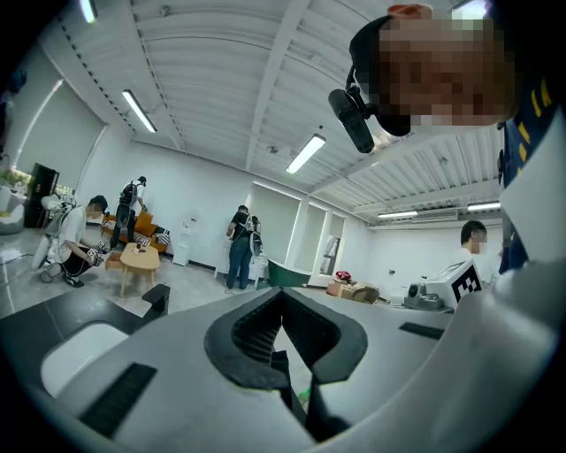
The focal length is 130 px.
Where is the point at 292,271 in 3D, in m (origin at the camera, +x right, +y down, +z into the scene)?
(0.277, 1.165, 3.131)

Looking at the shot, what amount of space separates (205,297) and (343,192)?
4.090m

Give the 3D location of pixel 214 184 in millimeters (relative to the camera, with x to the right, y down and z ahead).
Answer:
(-1736, -1022, 3206)

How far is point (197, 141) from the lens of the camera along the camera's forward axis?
8.811 feet

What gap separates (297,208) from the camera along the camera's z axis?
416.5 cm

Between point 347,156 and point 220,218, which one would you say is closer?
point 347,156

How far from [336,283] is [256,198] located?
3355 millimetres

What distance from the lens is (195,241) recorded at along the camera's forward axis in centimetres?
299.5

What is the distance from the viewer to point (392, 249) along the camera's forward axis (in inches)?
151.39

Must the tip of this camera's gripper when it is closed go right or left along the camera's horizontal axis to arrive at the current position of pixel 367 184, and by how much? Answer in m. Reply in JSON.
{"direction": "right", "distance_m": 2.056}

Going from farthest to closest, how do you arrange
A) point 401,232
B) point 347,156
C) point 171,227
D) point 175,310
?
point 401,232 > point 171,227 > point 347,156 > point 175,310

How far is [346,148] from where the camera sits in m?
1.991

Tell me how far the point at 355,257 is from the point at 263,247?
350.0cm

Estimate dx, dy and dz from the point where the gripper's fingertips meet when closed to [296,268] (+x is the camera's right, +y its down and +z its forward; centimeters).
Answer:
(48.9, 136.6, 393.7)

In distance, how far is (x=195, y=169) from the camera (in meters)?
3.025

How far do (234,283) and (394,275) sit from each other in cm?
489.0

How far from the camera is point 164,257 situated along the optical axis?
2.564 metres

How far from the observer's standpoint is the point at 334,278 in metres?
3.737

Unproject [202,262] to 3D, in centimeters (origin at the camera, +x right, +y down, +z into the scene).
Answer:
(-197.9, 99.0, 303.9)

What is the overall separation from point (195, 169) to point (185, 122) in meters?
1.227

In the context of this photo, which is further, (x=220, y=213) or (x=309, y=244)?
(x=309, y=244)

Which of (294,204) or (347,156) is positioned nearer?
(347,156)

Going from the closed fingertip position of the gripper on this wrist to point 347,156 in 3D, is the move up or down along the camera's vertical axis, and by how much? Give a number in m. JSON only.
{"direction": "up", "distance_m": 1.303}

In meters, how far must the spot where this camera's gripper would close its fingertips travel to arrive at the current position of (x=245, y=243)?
2.451

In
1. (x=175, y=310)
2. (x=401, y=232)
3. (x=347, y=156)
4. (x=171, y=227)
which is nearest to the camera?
(x=175, y=310)

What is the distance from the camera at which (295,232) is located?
4.090 meters

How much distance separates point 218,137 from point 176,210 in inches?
79.72
